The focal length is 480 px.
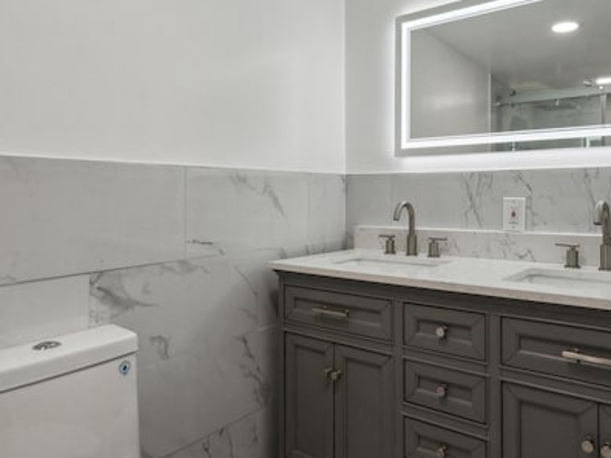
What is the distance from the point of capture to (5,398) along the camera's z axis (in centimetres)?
121

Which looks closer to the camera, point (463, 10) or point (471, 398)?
point (471, 398)

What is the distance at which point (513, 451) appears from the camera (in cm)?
134

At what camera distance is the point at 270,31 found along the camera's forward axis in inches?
81.1

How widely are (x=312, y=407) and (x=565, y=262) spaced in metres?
1.08

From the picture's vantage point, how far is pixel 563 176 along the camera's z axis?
5.68 feet

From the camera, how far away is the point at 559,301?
3.96 feet

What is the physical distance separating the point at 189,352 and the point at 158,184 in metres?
0.60

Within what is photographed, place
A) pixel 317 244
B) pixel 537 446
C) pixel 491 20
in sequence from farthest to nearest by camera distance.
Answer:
pixel 317 244
pixel 491 20
pixel 537 446

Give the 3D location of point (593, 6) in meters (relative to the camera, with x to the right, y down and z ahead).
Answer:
(1.09, -0.84, 1.66)

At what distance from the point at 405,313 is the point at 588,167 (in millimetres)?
895

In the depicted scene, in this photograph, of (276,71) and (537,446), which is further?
(276,71)

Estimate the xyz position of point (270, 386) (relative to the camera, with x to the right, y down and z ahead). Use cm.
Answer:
(-13, 65, 211)

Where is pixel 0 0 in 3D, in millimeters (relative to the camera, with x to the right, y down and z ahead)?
(-796, -606, 1334)

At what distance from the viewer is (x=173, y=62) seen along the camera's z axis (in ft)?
5.63

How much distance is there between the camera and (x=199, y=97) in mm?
1800

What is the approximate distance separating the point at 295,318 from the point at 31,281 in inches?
34.3

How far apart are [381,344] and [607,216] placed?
0.88m

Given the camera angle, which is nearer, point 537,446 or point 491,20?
point 537,446

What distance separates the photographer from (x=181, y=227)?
1.75 m

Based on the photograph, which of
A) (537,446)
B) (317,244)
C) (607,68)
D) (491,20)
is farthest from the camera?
(317,244)

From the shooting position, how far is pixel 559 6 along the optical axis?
5.71 ft

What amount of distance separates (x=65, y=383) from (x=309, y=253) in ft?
3.83
